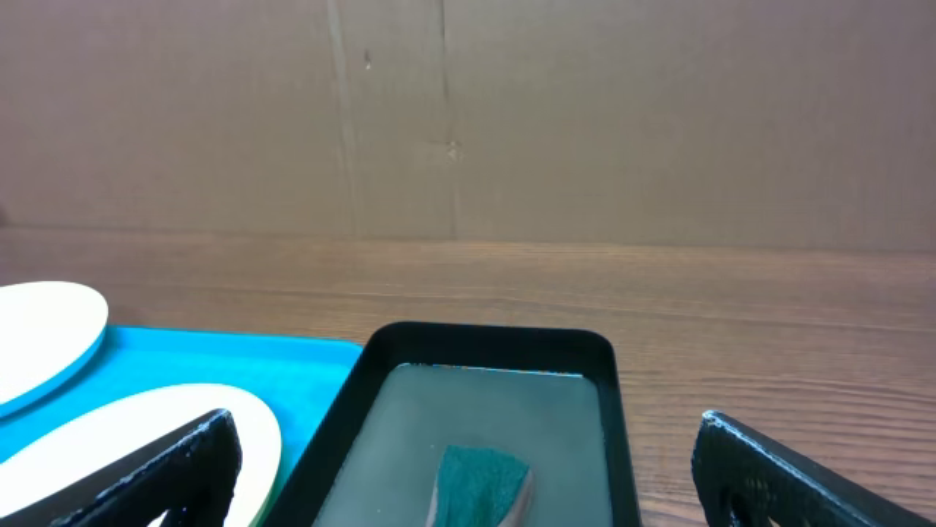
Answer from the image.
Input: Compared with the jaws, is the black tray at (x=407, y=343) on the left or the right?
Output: Left.
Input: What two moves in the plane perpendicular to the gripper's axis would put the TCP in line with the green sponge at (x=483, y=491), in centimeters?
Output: Right: 1.0cm, then down: 15.1cm.
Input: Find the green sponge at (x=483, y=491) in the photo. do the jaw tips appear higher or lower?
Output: Higher.
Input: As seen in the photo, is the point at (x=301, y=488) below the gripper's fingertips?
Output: Yes.
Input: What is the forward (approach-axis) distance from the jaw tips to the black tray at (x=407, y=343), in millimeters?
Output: 257mm.
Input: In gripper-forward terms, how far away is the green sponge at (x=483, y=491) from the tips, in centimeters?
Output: 11.2cm.
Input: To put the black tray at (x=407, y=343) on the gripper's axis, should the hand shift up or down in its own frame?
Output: Down.
